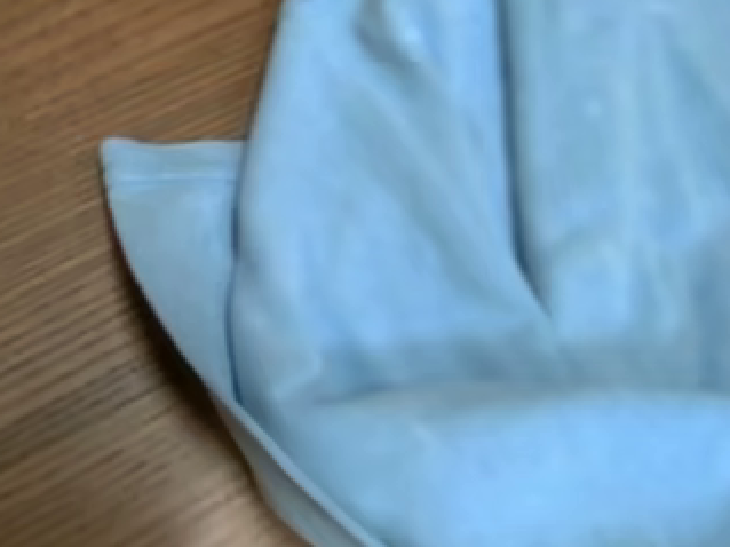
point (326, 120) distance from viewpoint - 0.229 m
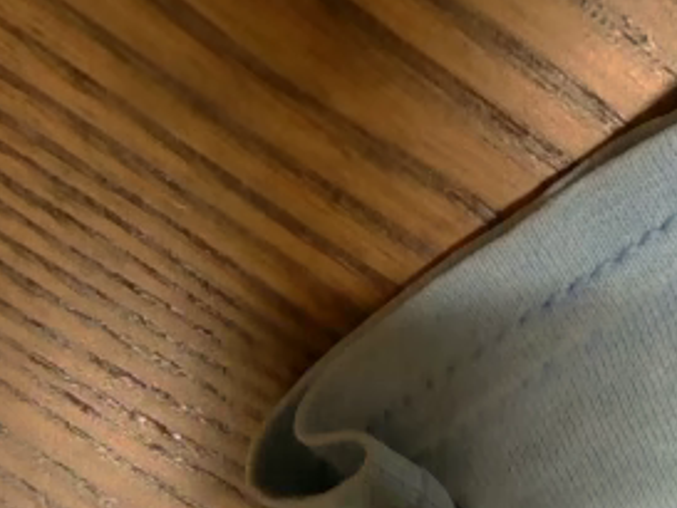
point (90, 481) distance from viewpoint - 0.097 m
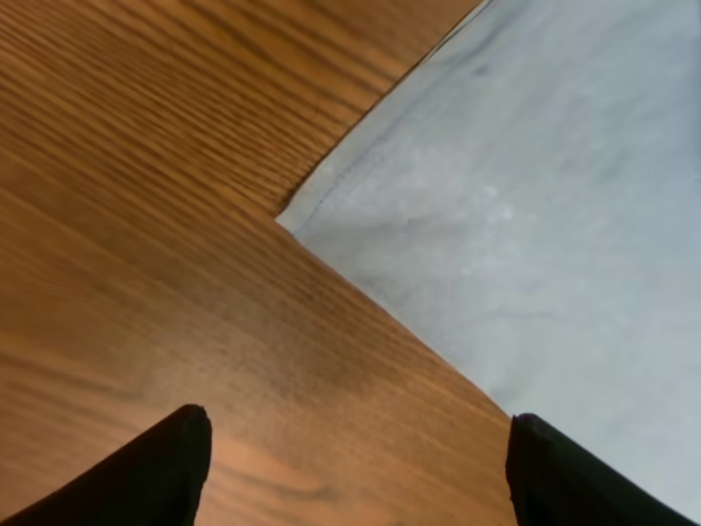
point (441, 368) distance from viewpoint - 0.193 m
